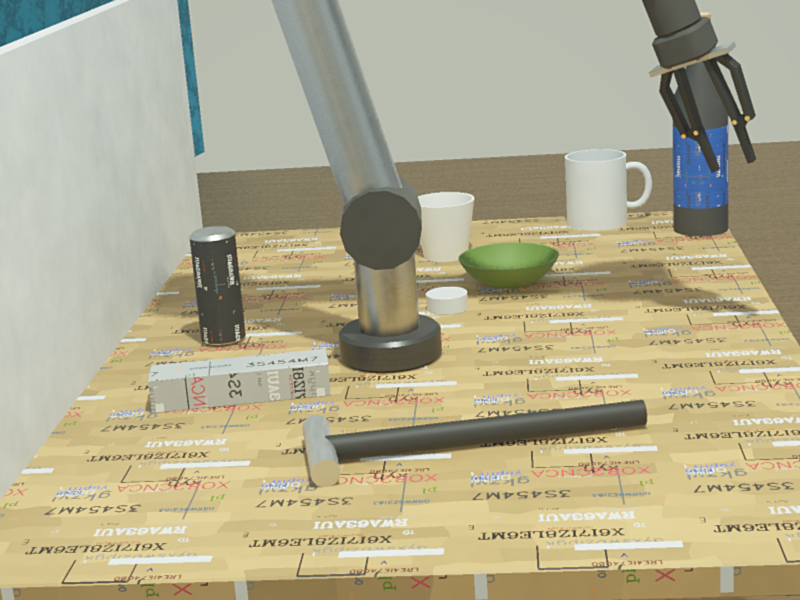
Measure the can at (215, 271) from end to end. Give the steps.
Actual size ≈ 13.9 cm
Edge pixels: (211, 227), (224, 346)
Apparent size = sqrt((224 - 211)^2 + (346 - 227)^2) = 120 px
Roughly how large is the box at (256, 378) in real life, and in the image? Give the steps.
Actual size ≈ 18.4 cm
Edge pixels: (149, 389), (328, 372)
Apparent size = sqrt((328 - 149)^2 + (389 - 372)^2) = 180 px
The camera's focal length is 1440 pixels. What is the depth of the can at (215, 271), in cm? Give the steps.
Distance from the camera = focal length * actual size / apparent size = 1440 * 13.9 / 120 = 166.8 cm
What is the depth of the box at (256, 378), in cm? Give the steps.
Distance from the camera = focal length * actual size / apparent size = 1440 * 18.4 / 180 = 147.2 cm
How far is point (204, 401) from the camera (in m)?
1.49
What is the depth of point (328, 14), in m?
1.47
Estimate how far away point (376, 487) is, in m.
1.28
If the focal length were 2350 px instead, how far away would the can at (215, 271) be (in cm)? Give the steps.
Distance from the camera = focal length * actual size / apparent size = 2350 * 13.9 / 120 = 272.2 cm
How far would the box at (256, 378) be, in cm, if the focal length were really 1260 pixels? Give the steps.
Distance from the camera = focal length * actual size / apparent size = 1260 * 18.4 / 180 = 128.8 cm
